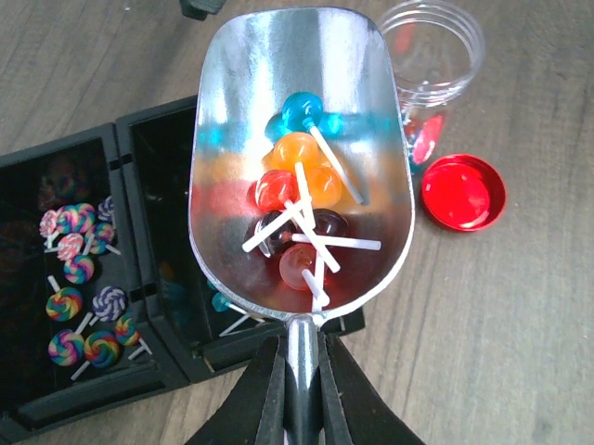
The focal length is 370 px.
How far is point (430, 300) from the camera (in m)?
0.276
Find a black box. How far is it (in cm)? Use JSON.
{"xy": [155, 136], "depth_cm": 26.8}
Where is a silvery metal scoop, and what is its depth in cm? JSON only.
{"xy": [266, 56], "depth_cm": 12.1}
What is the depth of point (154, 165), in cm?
27.9
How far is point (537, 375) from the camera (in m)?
0.255
